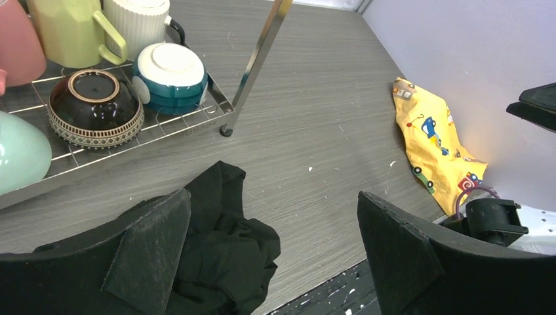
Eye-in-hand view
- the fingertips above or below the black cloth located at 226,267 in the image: Above.
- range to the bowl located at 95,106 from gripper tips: 0.293 m.
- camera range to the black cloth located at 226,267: 0.300 m.
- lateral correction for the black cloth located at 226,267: Left by 0.052 m.
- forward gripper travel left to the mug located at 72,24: 0.273 m.
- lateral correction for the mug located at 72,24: Left.
